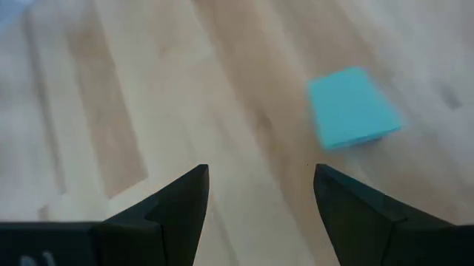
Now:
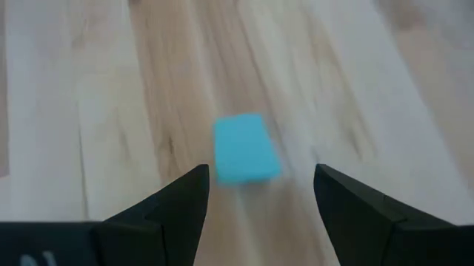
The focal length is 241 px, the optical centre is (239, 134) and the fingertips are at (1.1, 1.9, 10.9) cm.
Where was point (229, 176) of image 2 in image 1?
[333, 142]
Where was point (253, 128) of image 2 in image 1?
[354, 82]
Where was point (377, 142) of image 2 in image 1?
out of view
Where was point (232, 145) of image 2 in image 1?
[335, 104]
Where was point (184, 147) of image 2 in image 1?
[280, 121]
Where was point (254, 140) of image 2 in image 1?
[359, 94]
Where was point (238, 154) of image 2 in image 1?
[344, 112]
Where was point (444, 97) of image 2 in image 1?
out of view
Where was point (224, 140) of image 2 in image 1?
[323, 101]
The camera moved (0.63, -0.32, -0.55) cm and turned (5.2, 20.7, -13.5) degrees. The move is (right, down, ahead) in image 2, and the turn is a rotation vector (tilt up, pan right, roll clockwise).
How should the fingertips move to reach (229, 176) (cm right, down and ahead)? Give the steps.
Match in image 1: (333, 142)
Lens distortion: small, but the shift is too small to rely on once the turn is undone
Estimated depth ~ 10.9 cm
Right of the camera = (x - centre x) * depth / focal length = (229 - 239) * 10.9 / 241 = -0.5 cm
Down from the camera = (y - centre y) * depth / focal length = (176 - 134) * 10.9 / 241 = 1.9 cm
Offset = (right, down, depth) - fingertips = (-0.5, 1.9, 10.9) - (1.1, 1.9, 10.9) = (-1.6, 0.0, 0.0) cm
Would the fingertips close on that exact spot? yes
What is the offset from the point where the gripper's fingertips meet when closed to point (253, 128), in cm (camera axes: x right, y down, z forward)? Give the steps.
Match in image 1: (354, 82)
Lens distortion: small
With the camera's turn undone = (354, 82) rotated by (-5.2, -20.7, 13.5) degrees = (265, 124)
Parallax in x = 265 - 253 = 12 px
Pixels from centre = 265 - 239 = 26 px
Depth = (focal length * move right - pixels from centre * move ahead) / parallax = (241 * 0.63 - 26 * (-0.55)) / 12 = (151.83 - (-14.3)) / 12 = 166.13 / 12 = 13.8 cm
Right of the camera = (x - centre x) * depth / focal length = (253 - 239) * 13.8 / 241 = 0.8 cm
Down from the camera = (y - centre y) * depth / focal length = (128 - 134) * 13.8 / 241 = -0.3 cm
Offset = (right, down, depth) - fingertips = (0.8, -0.3, 13.8) - (1.1, 1.9, 10.9) = (-0.3, -2.2, 2.9) cm
Would the fingertips close on that exact spot? no
